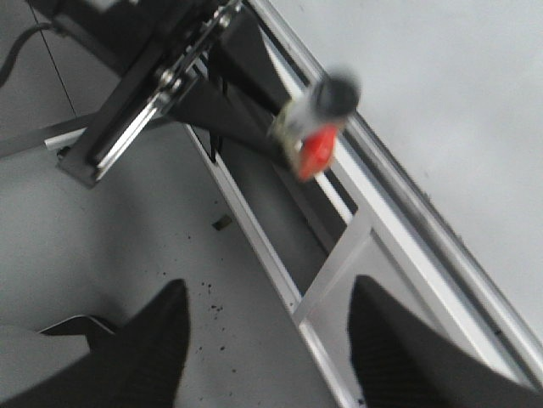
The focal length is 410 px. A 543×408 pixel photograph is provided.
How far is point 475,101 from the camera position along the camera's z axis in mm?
220

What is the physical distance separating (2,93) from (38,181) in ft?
0.96

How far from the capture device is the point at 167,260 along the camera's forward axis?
44.48 inches

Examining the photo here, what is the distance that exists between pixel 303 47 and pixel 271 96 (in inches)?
6.47

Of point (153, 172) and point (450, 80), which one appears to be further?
point (153, 172)

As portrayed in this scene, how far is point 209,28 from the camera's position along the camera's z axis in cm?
19.0

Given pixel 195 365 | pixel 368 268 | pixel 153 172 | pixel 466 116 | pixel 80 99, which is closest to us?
pixel 466 116

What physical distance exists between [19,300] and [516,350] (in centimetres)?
109.1

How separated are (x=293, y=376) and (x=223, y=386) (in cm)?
16.9

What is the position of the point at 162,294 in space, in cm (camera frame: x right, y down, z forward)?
(-2.6, 2.3, 9.7)

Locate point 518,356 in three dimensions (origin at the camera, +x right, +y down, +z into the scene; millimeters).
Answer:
(151, 100, 259)

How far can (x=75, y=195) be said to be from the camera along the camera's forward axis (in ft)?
3.92

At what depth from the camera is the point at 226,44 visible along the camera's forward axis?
0.19m

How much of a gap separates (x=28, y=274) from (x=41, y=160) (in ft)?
1.18

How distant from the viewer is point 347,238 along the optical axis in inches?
15.93

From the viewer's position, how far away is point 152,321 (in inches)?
3.40

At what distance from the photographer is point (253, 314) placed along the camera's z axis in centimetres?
108.1

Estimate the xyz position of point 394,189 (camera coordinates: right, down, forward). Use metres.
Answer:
(0.089, -0.004, 0.310)

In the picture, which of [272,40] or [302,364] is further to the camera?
[302,364]

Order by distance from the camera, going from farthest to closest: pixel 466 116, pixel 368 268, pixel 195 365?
pixel 195 365, pixel 368 268, pixel 466 116

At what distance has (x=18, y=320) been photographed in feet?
3.25

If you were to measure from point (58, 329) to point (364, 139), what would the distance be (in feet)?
2.65

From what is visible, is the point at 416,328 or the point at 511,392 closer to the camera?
the point at 511,392
